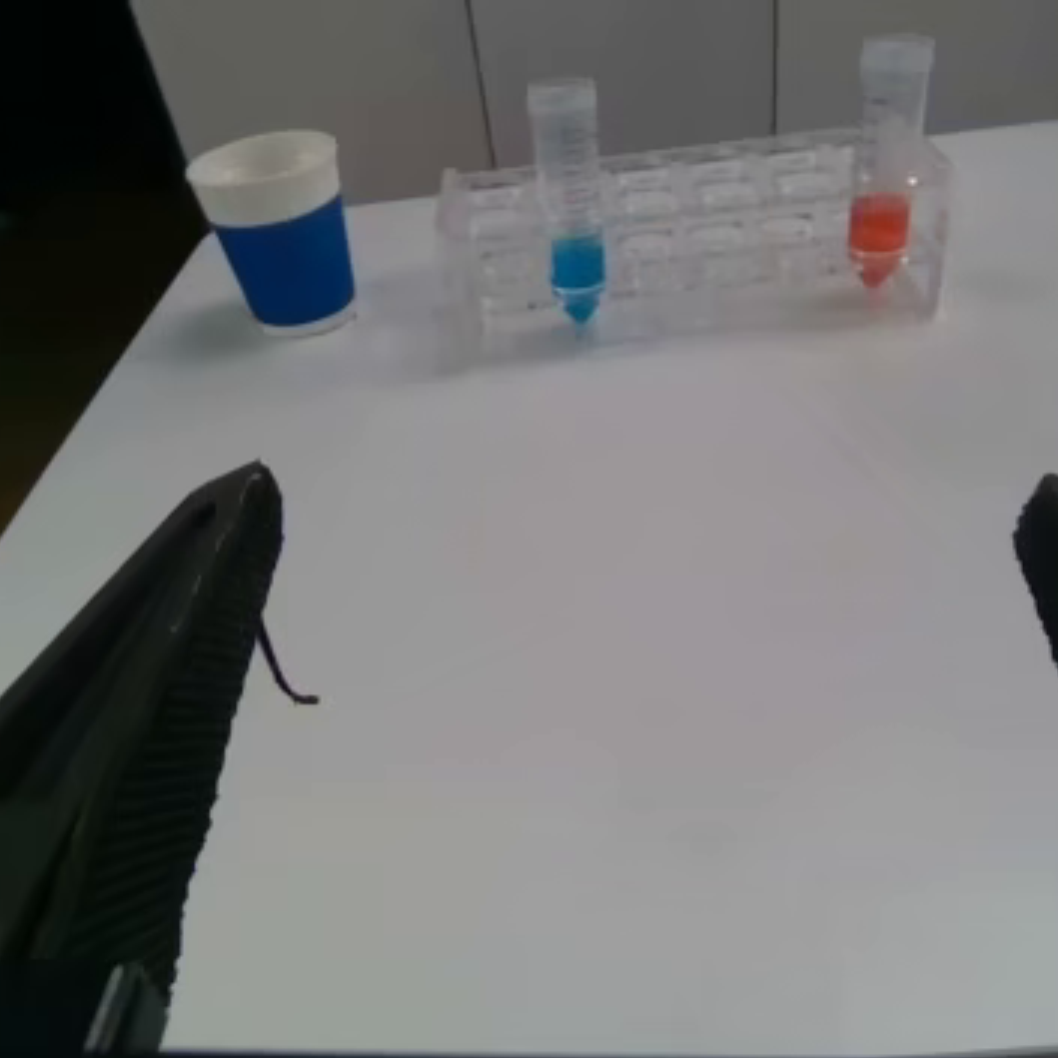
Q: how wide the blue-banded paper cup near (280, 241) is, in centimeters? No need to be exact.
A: approximately 6 centimeters
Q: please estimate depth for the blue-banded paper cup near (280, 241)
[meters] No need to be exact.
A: approximately 0.50 meters
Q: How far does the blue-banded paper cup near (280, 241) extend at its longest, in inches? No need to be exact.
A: approximately 4 inches
